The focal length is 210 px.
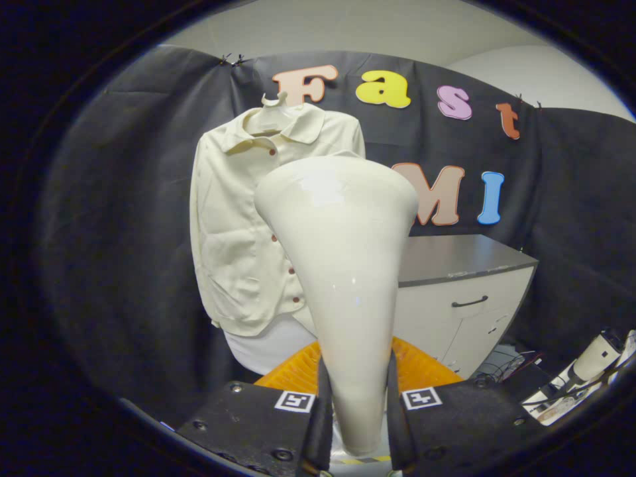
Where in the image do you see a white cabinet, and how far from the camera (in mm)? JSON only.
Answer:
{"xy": [463, 291], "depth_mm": 391}

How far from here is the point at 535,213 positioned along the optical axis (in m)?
0.678

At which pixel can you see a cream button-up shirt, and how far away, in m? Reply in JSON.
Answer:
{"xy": [244, 218], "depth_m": 0.436}

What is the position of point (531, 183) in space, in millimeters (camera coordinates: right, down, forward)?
(1053, -351, 628)

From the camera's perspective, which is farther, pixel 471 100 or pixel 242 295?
pixel 471 100

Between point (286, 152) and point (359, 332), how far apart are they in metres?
0.413

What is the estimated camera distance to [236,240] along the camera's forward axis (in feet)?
1.439

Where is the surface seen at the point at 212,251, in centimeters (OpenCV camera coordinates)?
(-24.4, 3.1, 44.7)

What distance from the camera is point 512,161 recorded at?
653mm

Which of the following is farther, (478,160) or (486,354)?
(478,160)

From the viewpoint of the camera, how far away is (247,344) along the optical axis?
19.70 inches

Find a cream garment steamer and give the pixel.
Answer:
(343, 264)

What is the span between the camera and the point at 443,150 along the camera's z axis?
2.274 feet

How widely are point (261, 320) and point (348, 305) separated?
0.430m

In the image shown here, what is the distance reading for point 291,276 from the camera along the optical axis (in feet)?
1.454

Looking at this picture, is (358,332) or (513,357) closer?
(358,332)

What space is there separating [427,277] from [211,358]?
75.2 centimetres

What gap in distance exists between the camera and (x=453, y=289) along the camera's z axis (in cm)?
39.0

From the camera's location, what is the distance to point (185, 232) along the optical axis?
0.558m

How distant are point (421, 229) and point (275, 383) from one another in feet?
2.844
